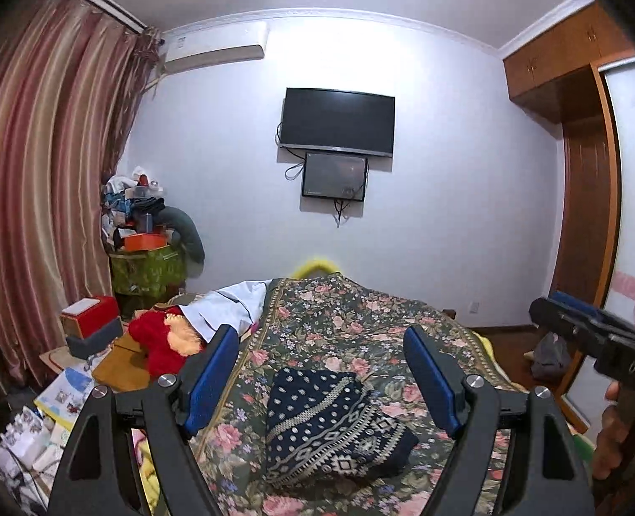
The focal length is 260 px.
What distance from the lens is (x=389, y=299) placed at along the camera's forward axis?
1017mm

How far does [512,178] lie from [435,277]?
42.56 inches

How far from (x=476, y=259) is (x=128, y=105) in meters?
3.025

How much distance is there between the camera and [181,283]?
68.31 inches

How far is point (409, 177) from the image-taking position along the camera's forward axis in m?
1.642

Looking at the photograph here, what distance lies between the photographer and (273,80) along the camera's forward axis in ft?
4.978

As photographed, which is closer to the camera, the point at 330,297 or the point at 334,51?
the point at 330,297

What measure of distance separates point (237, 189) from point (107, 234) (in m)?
0.989

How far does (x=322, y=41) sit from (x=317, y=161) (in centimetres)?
102.6

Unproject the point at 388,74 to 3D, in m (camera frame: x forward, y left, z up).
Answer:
(1.485, -0.511, 1.342)

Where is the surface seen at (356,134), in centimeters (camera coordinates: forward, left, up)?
(153.9, -25.5, 80.4)

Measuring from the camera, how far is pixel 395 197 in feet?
5.492

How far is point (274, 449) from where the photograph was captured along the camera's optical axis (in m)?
0.312

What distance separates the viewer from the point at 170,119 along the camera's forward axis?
157.4 cm

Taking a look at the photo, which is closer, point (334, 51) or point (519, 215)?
point (334, 51)

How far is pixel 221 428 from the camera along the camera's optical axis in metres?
0.353

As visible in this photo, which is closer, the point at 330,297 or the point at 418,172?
the point at 330,297

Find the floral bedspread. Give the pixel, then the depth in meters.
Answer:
(361,318), 0.916 meters
